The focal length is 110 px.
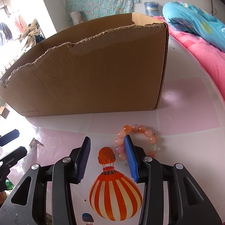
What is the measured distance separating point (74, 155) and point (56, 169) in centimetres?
2.3

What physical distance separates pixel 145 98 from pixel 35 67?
0.13 metres

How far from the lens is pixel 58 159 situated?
12.7cm

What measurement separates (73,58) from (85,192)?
5.73 inches

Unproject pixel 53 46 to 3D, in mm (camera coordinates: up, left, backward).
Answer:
(207, 180, -247)

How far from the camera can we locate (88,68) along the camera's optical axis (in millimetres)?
92

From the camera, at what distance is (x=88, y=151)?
0.349ft

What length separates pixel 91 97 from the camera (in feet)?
0.42

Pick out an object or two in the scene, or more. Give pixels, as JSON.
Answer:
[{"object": "orange bead bracelet", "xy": [137, 138]}]

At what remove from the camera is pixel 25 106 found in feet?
0.51

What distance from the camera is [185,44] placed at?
9.43 inches

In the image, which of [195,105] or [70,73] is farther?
[195,105]

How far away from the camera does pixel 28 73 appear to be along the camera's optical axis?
0.298 feet

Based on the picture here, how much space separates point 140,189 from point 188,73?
20.7 centimetres

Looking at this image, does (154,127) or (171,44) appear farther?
(171,44)

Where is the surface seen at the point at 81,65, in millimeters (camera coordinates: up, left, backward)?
(44, 28, -89)

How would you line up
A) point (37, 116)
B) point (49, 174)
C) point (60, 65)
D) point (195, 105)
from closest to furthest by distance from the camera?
point (49, 174) < point (60, 65) < point (195, 105) < point (37, 116)

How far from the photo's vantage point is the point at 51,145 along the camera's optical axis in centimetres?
14.3
